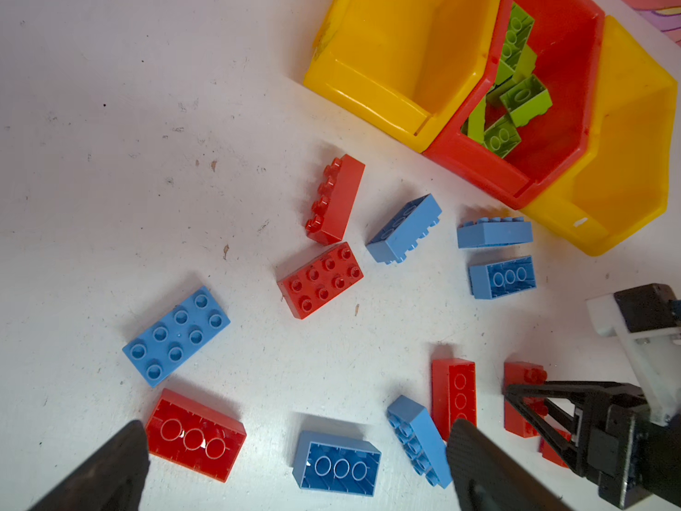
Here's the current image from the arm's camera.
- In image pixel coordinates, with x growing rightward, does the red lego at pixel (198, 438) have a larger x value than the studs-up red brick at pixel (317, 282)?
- No
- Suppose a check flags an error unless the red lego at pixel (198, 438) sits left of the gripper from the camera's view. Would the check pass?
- Yes
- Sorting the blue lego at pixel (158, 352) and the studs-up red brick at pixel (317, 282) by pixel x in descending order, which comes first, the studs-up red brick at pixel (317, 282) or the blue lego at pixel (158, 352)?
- The studs-up red brick
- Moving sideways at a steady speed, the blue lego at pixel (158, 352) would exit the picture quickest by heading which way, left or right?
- Left
